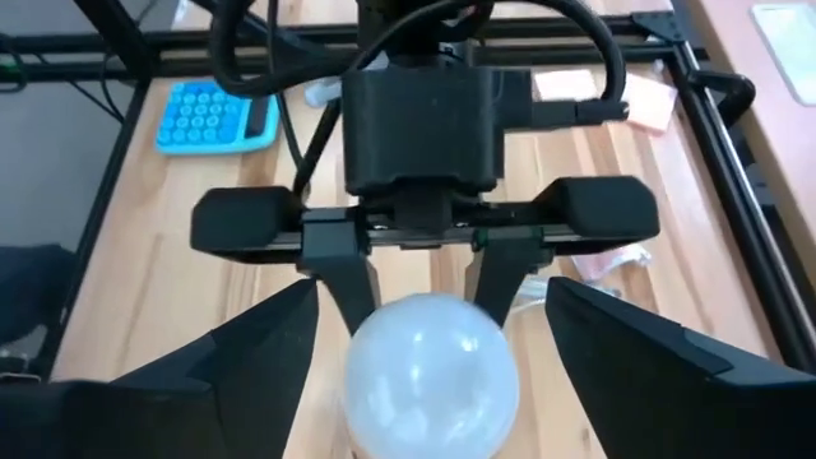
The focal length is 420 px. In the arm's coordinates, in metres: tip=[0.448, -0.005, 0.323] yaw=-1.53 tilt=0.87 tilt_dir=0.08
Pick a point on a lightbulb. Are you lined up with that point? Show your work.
Lightbulb: at (434, 370)
Where the gripper would land if lowered vertically: (441, 328)
Gap right in the image ≈ -0.004 m
Gap up in the image ≈ -0.013 m
Image right, in the arm's axes = (cos(yaw), sin(yaw)) = (cos(-1.53), sin(-1.53)) = (0.041, -0.999)
Image up, in the arm's axes = (-sin(yaw), cos(yaw)) = (0.999, 0.041)
Move = gap right × image right + gap up × image up = -0.004 × (0.041, -0.999) + (-0.013) × (0.999, 0.041) = (-0.013, 0.003) m
Target = tip + move = (0.448, -0.005) + (-0.013, 0.003) = (0.435, -0.002) m
Length of the move = √((-0.013)² + 0.003²) = 0.013 m
Lined up (within 0.02 m)? 0.013 < 0.02, so yes
